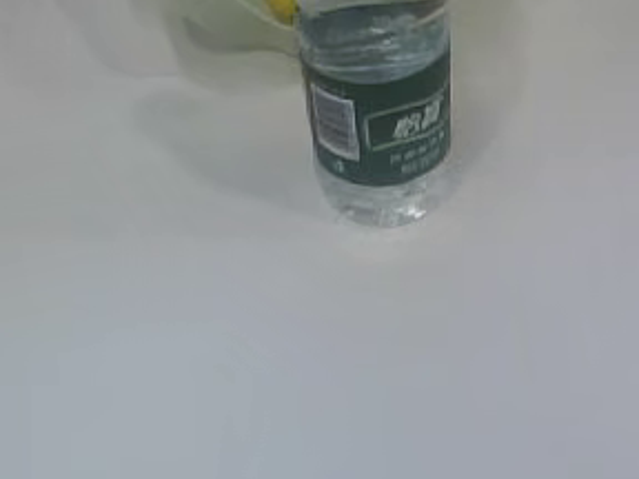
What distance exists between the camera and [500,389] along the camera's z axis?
1.326 feet

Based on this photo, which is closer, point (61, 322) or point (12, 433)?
point (12, 433)

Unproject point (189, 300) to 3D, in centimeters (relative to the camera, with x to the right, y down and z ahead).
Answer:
(-5.4, 2.5, 45.2)

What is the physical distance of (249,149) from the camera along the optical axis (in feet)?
1.674

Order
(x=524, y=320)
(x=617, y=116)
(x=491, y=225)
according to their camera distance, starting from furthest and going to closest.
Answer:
(x=617, y=116) > (x=491, y=225) > (x=524, y=320)

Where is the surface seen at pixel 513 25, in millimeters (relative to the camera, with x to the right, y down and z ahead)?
(98, -107, 554)

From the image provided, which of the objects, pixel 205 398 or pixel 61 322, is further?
pixel 61 322

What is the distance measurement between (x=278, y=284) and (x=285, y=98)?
118 millimetres

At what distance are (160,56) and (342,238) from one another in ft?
0.532

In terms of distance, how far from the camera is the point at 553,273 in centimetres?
44.0

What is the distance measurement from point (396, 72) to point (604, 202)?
4.62 inches

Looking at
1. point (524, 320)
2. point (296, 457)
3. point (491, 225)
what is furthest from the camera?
point (491, 225)

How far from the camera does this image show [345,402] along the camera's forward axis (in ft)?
1.338

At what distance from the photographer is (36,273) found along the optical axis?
47.1 cm

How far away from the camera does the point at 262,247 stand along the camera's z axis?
467mm

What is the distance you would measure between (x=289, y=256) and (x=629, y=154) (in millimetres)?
158

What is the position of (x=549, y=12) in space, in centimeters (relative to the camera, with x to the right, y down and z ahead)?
(11.6, -11.4, 55.8)

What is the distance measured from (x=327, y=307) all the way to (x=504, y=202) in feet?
0.306

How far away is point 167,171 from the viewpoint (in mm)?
506

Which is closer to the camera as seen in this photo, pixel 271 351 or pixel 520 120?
pixel 271 351

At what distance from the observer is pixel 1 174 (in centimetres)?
51.7

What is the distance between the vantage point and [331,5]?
0.400 metres

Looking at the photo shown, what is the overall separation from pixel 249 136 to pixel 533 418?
20.0 centimetres
